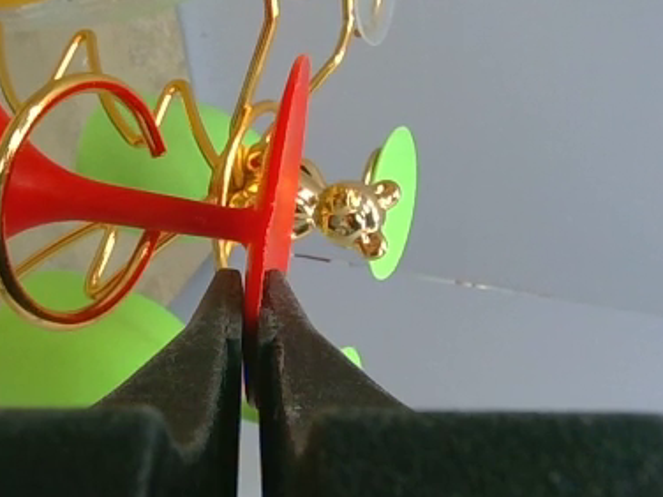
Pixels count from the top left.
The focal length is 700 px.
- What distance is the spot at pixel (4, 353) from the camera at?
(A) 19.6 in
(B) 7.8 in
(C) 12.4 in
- C
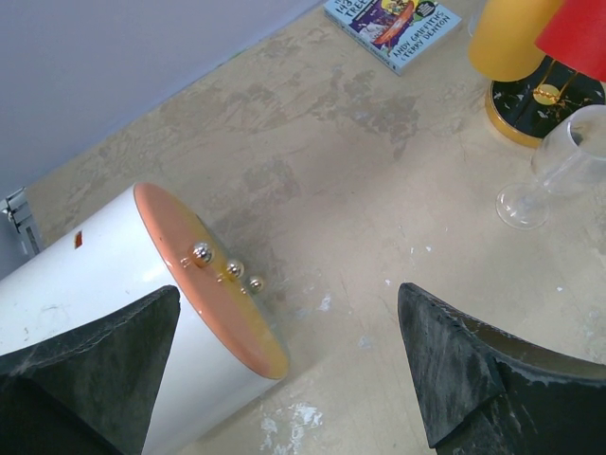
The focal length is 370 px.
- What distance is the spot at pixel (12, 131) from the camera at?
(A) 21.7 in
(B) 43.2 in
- A
